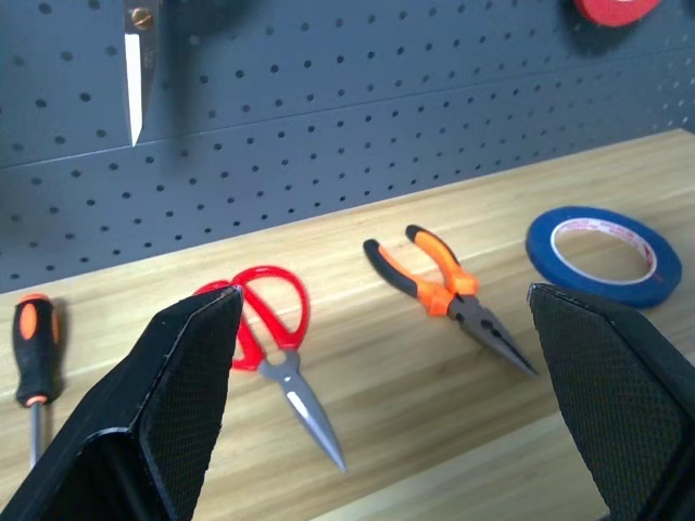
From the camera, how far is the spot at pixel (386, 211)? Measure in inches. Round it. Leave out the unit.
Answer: 16
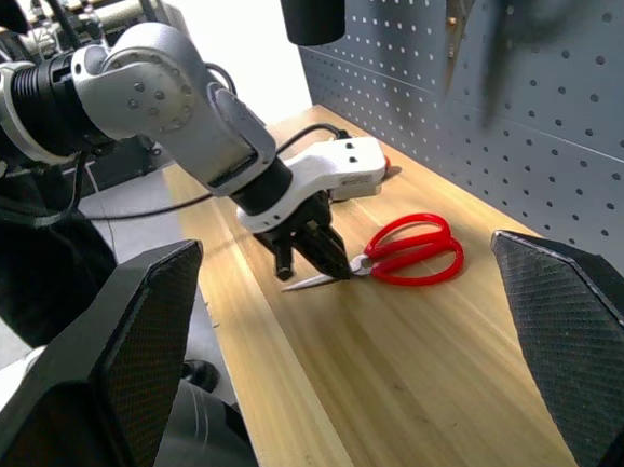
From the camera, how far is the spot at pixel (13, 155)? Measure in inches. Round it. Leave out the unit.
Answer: 11
